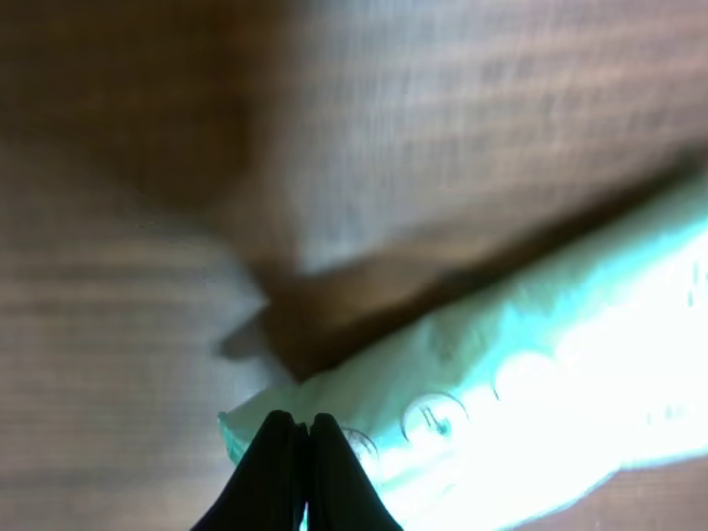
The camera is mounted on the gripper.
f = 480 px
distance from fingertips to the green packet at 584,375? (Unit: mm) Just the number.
68
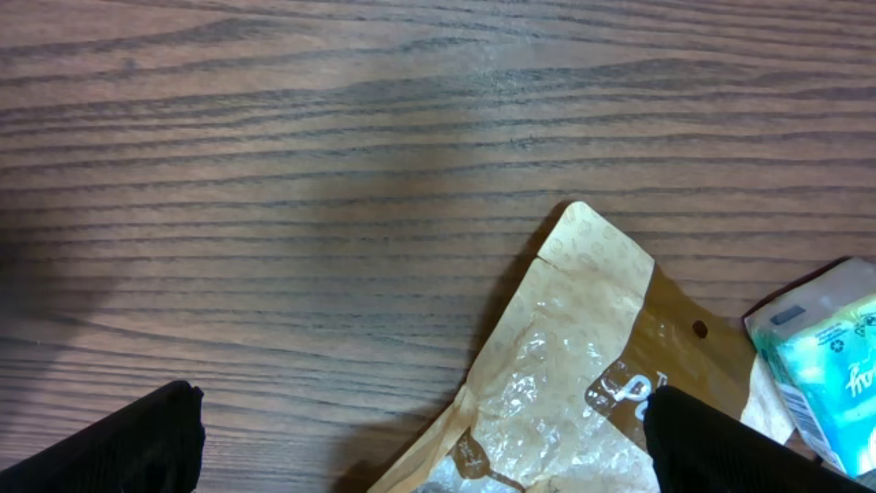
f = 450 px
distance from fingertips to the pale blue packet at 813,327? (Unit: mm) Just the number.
158
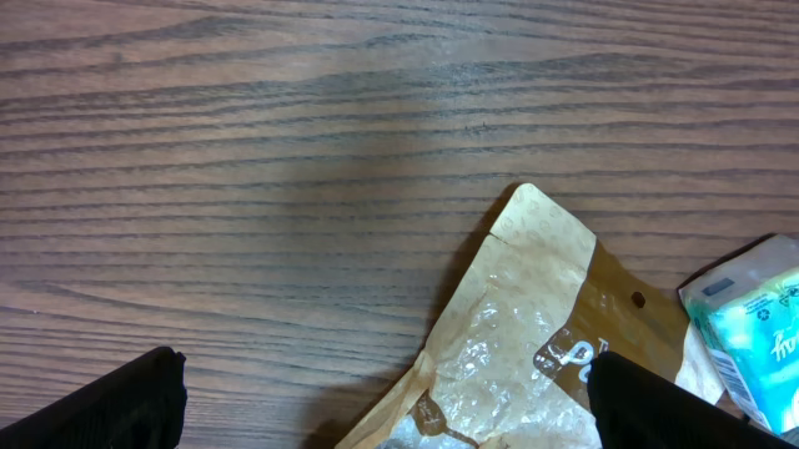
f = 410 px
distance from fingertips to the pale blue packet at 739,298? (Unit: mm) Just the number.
158
